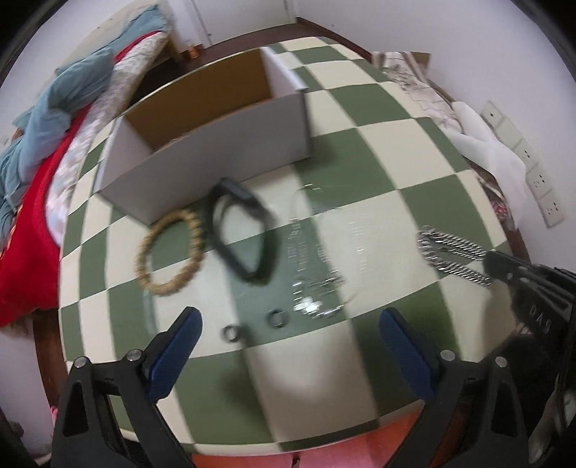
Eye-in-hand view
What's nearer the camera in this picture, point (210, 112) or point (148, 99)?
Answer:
point (148, 99)
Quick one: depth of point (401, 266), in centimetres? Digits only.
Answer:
14.6
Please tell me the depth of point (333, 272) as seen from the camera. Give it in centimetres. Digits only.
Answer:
15.2
